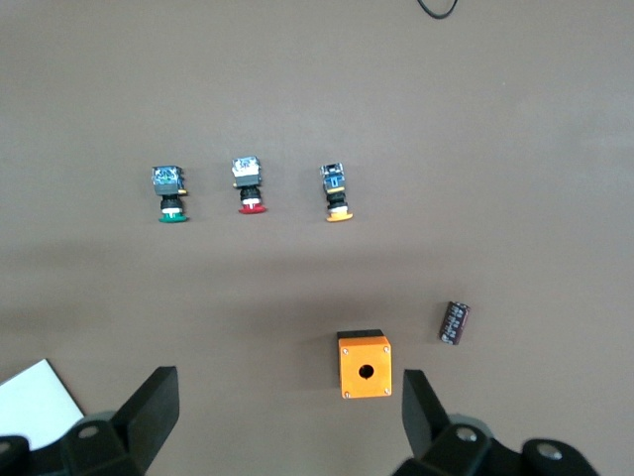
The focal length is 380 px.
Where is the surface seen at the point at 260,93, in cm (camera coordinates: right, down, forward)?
(-8.6, -21.0, 55.1)

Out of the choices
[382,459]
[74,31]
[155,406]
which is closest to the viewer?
[155,406]

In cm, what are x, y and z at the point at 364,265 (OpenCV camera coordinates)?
(6.8, 3.9, 59.0)

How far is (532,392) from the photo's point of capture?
628 mm

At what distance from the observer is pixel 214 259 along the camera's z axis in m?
0.579

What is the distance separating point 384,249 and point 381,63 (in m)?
0.272

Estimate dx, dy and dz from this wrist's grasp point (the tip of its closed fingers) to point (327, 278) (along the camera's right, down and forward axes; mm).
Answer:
(23, -1, 426)

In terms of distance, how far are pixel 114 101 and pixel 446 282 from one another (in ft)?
1.840

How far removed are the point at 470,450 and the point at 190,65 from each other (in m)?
0.581

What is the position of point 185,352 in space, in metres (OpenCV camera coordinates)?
(-0.208, 0.176, 0.594)

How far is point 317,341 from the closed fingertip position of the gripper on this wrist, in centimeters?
44.9

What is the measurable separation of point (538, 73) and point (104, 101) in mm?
635

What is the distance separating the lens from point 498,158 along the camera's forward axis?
0.578 m

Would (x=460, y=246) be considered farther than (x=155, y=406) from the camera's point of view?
Yes

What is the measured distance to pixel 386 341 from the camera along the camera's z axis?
555 mm

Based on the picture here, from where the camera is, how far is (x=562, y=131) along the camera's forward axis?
57.7 cm

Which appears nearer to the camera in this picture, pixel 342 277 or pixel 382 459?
pixel 342 277

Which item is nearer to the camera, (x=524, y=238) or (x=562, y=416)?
(x=524, y=238)

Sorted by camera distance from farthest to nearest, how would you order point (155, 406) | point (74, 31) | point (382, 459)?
point (382, 459)
point (74, 31)
point (155, 406)

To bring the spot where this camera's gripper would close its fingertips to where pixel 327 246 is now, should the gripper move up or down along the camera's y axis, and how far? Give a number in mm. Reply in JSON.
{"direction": "up", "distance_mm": 49}

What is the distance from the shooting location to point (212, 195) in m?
0.567

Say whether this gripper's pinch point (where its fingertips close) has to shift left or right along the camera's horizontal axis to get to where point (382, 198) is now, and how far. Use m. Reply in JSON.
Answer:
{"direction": "right", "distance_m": 0.106}

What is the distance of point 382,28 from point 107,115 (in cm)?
41.5

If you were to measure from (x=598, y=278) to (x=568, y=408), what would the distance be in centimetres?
22.3

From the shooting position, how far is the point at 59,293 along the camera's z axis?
574 mm

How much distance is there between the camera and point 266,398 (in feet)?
2.000

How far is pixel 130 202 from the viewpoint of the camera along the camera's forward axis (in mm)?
563
